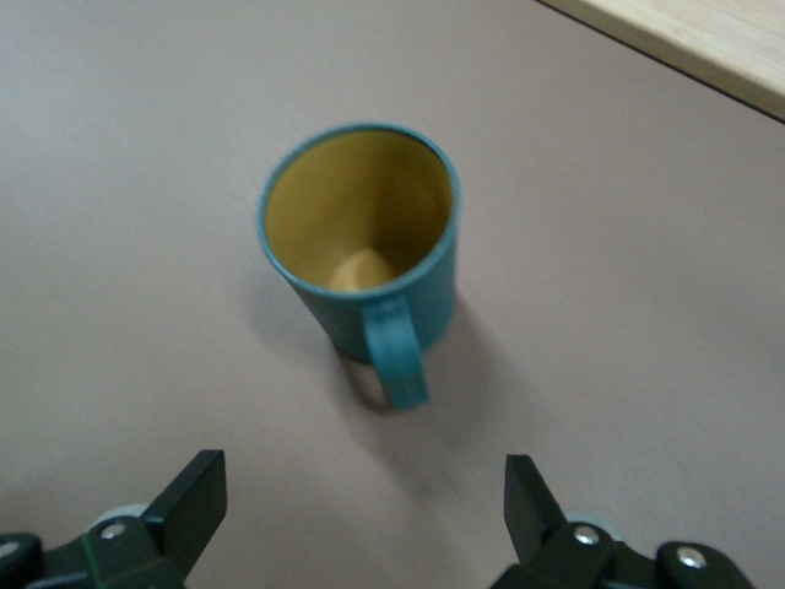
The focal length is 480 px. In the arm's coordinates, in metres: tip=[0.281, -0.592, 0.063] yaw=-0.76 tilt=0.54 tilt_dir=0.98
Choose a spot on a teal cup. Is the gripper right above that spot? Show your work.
Teal cup: at (361, 207)
Where the gripper would land: (392, 492)
Error right in the image ≈ -0.009 m
Error up in the image ≈ 0.136 m
Image right, in the arm's axes = (cos(yaw), sin(yaw)) = (cos(-0.76), sin(-0.76)) = (0.725, -0.689)
Image up, in the arm's axes = (-sin(yaw), cos(yaw)) = (0.689, 0.725)
Move = error right × image right + error up × image up = -0.009 × (0.725, -0.689) + 0.136 × (0.689, 0.725) = (0.087, 0.105) m
New position = tip + move = (0.281, -0.592) + (0.087, 0.105) = (0.368, -0.487) m
Distance to move = √(0.087² + 0.105²) = 0.136 m
Lined up (within 0.02 m)? 0.136 ≥ 0.02, so no
